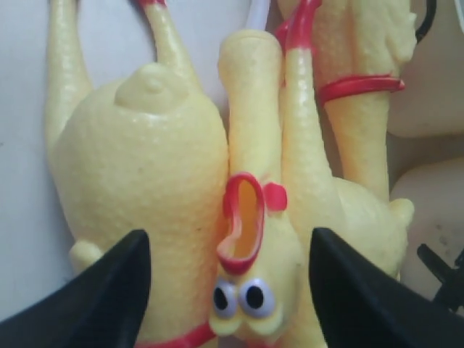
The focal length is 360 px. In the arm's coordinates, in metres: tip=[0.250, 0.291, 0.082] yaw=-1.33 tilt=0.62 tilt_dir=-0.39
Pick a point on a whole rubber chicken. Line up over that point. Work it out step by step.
Whole rubber chicken: at (138, 143)
Where the gripper would land: (228, 254)
Gap right in the picture ≈ -0.029 m
Gap up in the picture ≈ 0.038 m
Picture right, in the arm's axes = (cos(yaw), sin(yaw)) = (cos(-1.33), sin(-1.33)) = (0.238, -0.971)
Picture up, in the arm's axes = (-sin(yaw), cos(yaw)) = (0.971, 0.238)
Move = gap right * picture right + gap up * picture up = -0.029 * (0.238, -0.971) + 0.038 * (0.971, 0.238) = (0.030, 0.037) m
Target = tip + move = (0.250, 0.291) + (0.030, 0.037) = (0.280, 0.328) m
Length of the move = sqrt(0.030^2 + 0.037^2) = 0.048 m
Lined up already (within 0.02 m)? 0.048 >= 0.02, so no
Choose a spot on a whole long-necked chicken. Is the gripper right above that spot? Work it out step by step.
Whole long-necked chicken: at (142, 159)
Where the gripper would land: (228, 254)
Gap right in the picture ≈ -0.027 m
Gap up in the picture ≈ 0.032 m
Picture right, in the arm's axes = (cos(yaw), sin(yaw)) = (cos(-1.33), sin(-1.33)) = (0.238, -0.971)
Picture up, in the arm's axes = (-sin(yaw), cos(yaw)) = (0.971, 0.238)
Move = gap right * picture right + gap up * picture up = -0.027 * (0.238, -0.971) + 0.032 * (0.971, 0.238) = (0.025, 0.034) m
Target = tip + move = (0.250, 0.291) + (0.025, 0.034) = (0.275, 0.325) m
Length of the move = sqrt(0.025^2 + 0.034^2) = 0.042 m
Lined up (within 0.02 m)? 0.042 >= 0.02, so no
